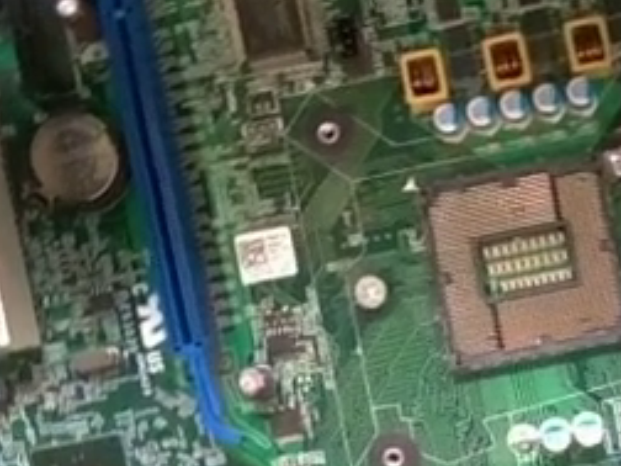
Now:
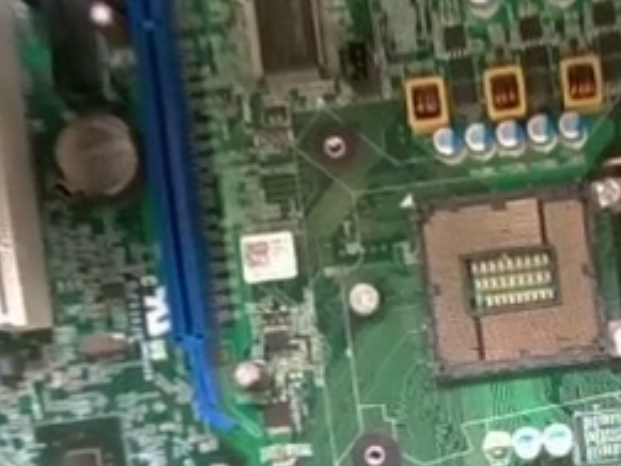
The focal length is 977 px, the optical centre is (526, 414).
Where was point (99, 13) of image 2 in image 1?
[66, 5]
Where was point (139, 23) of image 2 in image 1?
[109, 13]
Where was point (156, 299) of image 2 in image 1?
[149, 308]
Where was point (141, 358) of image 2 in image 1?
[138, 372]
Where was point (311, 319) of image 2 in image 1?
[316, 318]
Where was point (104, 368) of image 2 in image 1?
[99, 385]
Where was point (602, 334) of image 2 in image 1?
out of view
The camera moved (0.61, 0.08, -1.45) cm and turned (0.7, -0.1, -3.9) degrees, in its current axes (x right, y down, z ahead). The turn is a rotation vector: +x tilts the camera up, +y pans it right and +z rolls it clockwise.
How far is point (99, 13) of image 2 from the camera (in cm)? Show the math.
In image 1: (66, 5)
Lens distortion: small
With the camera's turn undone = (66, 5) rotated by (-0.7, 0.1, 3.9) degrees = (99, -11)
Disparity in y = -11 - 13 = -24 px
Pixels from centre = -11 - 414 = -425 px
Depth = (focal length * move down - pixels from centre * move ahead) / disparity = (977 * 0.08 - (-425) * (-1.45)) / (-24) = (78.16 - 616.25) / (-24) = -538.09 / (-24) = 22.4 cm
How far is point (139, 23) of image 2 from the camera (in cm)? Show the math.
In image 1: (109, 13)
Lens distortion: small
With the camera's turn undone = (109, 13) rotated by (-0.7, 0.1, 3.9) degrees = (141, 0)
Disparity in y = 0 - 23 = -23 px
Pixels from centre = 0 - 414 = -414 px
Depth = (focal length * move down - pixels from centre * move ahead) / disparity = (977 * 0.08 - (-414) * (-1.45)) / (-23) = (78.16 - 600.3) / (-23) = -522.14 / (-23) = 22.7 cm
